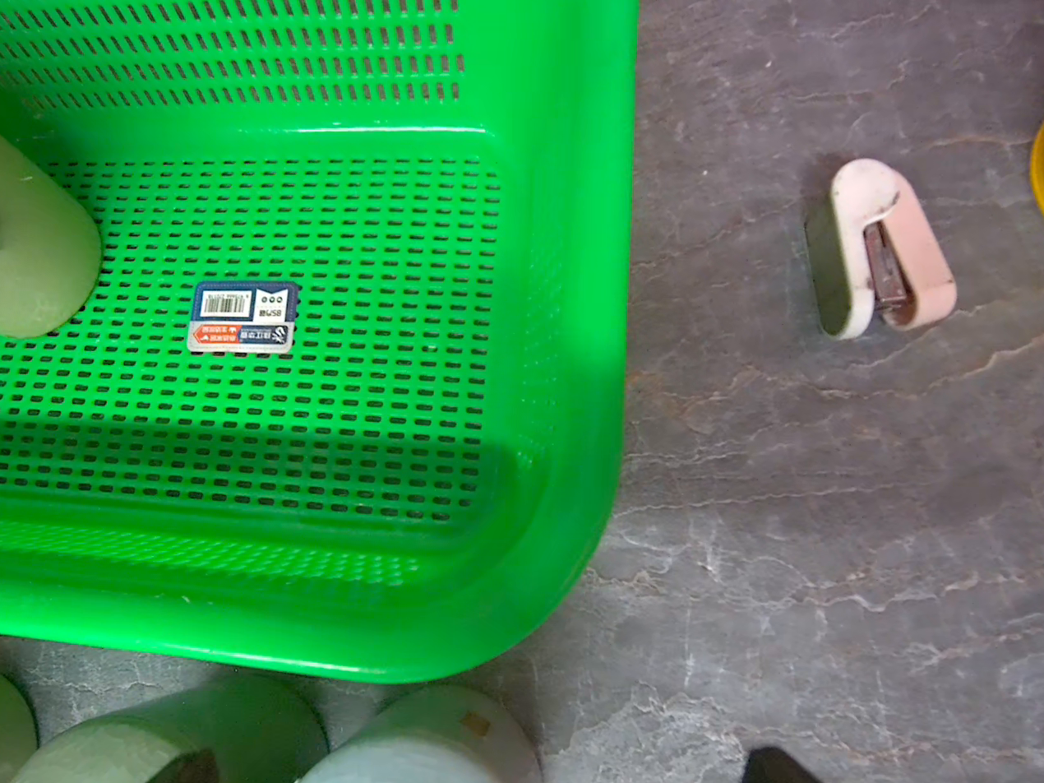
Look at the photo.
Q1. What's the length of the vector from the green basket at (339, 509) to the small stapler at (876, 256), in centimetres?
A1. Roughly 25.0 centimetres in a straight line.

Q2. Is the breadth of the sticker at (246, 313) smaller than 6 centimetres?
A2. yes

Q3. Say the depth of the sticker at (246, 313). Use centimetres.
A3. Looks like 27.6 centimetres.

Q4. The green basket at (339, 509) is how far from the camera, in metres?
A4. I'd say 0.258 metres.

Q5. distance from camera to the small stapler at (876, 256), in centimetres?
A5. About 22.7 centimetres.

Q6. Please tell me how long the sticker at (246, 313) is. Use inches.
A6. It comes to about 2.2 inches.

